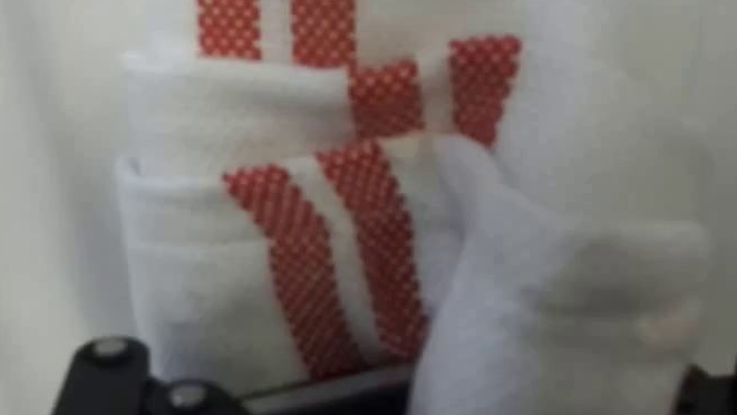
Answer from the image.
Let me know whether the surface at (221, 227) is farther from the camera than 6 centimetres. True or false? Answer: True
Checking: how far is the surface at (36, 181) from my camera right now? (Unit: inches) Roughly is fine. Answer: 7 inches
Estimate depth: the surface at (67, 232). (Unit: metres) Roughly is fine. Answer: 0.17 metres
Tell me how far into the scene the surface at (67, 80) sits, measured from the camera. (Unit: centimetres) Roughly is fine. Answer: 17 centimetres
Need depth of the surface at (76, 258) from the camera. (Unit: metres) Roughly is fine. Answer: 0.17 metres
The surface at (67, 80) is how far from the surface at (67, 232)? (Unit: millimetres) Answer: 32 millimetres
